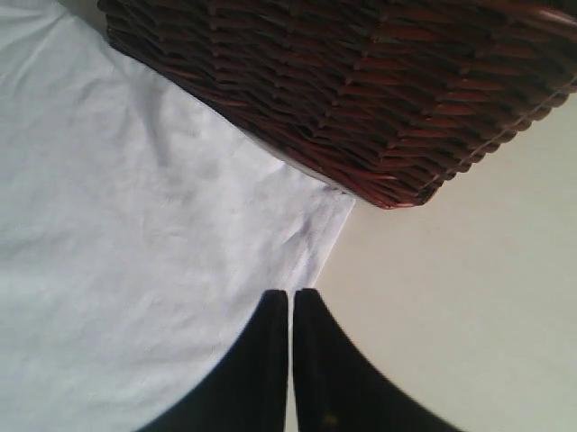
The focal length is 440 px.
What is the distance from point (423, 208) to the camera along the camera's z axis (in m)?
0.359

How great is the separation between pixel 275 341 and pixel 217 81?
0.250 metres

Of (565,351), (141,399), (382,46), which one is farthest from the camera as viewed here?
(565,351)

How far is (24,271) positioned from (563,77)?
0.323 metres

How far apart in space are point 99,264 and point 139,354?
6.6 cm

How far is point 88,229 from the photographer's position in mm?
312

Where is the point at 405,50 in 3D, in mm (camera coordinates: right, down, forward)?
(54, -68, 205)

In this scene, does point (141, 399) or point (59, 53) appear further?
point (59, 53)

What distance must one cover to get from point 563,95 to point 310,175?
187 mm

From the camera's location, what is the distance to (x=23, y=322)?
28.7cm

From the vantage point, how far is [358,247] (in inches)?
13.36

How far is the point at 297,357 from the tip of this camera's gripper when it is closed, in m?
0.022

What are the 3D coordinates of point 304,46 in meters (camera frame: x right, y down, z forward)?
(0.009, -0.080, 0.232)

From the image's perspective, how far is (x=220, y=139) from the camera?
350 millimetres

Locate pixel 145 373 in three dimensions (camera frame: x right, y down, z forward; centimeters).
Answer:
(-9.1, 11.2, 28.9)

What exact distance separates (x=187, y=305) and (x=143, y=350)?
3.8cm

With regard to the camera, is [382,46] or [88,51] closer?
[382,46]

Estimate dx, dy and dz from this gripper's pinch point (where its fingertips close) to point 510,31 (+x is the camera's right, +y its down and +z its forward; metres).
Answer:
(0.087, -0.097, 0.053)

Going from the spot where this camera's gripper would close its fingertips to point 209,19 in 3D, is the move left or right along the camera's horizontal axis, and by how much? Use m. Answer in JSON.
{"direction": "left", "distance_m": 0.042}

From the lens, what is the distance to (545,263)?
0.360 m

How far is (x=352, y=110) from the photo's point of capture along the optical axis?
0.876 feet

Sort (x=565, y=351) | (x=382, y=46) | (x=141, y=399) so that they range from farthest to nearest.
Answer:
(x=565, y=351) → (x=141, y=399) → (x=382, y=46)

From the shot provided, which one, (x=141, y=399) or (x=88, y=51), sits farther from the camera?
(x=88, y=51)

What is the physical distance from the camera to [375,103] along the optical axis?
24.8 centimetres

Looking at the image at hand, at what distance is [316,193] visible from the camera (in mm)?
348

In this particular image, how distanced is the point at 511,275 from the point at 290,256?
176 millimetres

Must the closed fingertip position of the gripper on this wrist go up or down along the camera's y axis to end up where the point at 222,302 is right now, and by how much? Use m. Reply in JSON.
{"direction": "down", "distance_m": 0.040}
